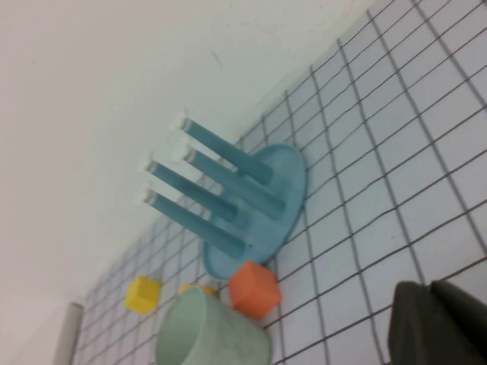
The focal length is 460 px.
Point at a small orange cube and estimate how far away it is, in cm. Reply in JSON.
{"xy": [255, 289], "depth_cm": 40.6}
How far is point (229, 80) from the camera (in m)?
0.599
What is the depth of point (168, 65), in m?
0.583
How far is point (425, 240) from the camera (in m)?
0.337
